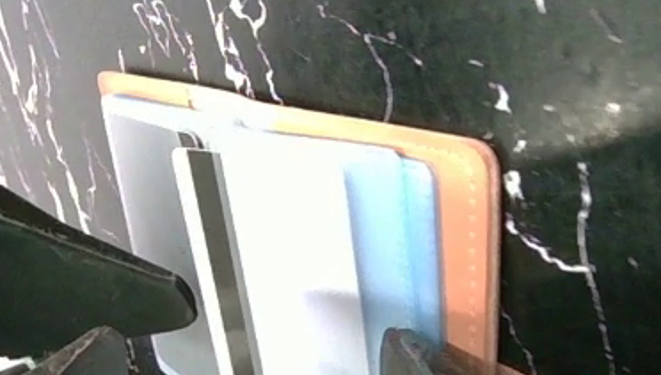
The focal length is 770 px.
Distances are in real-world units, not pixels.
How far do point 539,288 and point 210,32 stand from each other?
4.13 inches

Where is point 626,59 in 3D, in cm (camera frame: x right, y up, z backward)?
(3.8, 1.6, -10.3)

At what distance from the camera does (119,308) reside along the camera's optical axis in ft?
0.689

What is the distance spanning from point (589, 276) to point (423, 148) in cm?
3.5

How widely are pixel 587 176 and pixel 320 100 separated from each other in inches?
2.50

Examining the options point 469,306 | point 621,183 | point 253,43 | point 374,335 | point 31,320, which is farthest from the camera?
point 31,320

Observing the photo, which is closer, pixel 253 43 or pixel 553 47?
pixel 553 47

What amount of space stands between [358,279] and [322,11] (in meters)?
0.052

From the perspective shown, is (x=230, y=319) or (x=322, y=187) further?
(x=230, y=319)

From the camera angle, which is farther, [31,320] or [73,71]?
[73,71]

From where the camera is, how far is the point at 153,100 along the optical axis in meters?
0.215

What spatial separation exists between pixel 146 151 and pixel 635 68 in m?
0.152

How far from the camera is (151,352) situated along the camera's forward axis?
0.990 feet

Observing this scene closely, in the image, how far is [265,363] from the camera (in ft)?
0.620

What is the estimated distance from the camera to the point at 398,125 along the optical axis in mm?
142

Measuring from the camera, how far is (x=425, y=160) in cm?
13.5

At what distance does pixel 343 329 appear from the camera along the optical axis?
6.35 inches

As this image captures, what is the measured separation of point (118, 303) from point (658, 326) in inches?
5.72

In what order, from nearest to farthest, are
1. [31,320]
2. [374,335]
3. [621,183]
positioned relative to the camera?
1. [621,183]
2. [374,335]
3. [31,320]

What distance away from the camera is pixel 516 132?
0.396 ft

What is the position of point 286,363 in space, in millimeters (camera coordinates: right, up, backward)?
(-11, -42, -182)

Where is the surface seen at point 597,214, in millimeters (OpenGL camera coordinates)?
(38, -4, -113)

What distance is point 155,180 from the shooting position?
22.3 cm
